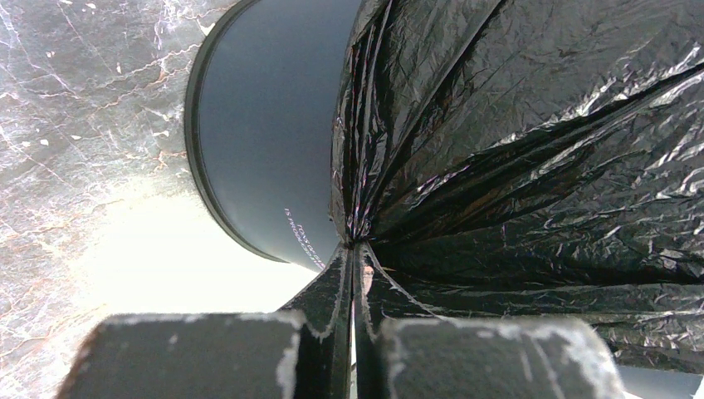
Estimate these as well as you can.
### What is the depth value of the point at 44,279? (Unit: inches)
7.6 inches.

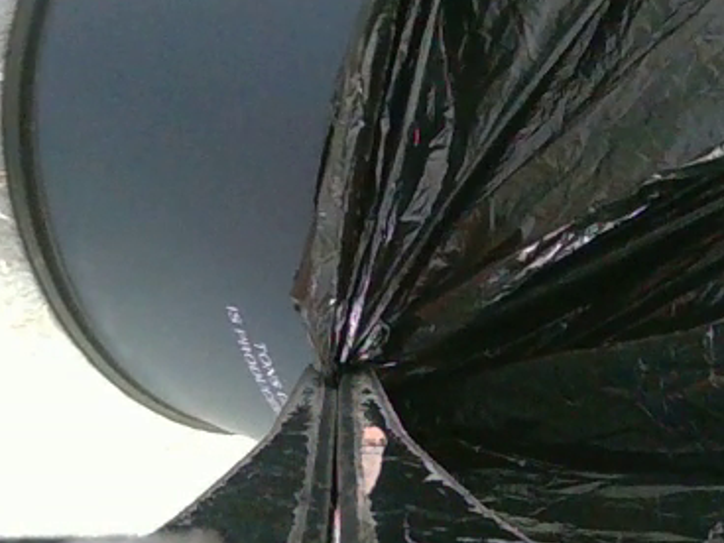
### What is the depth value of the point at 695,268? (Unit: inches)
5.6 inches.

